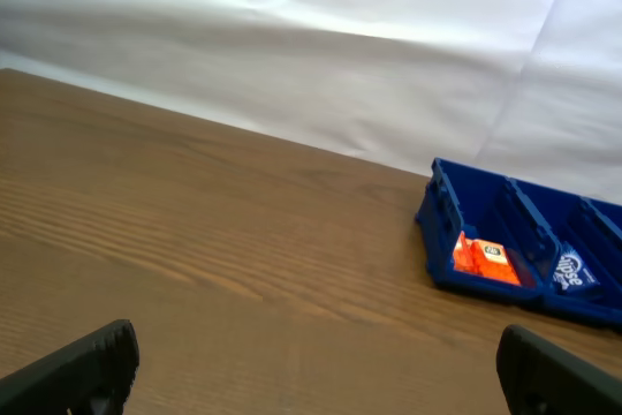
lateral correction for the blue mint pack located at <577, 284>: right
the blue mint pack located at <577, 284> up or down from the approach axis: down
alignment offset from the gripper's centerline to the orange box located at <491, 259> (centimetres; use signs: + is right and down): [17.1, 14.6]
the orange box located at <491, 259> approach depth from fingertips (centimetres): 26.2
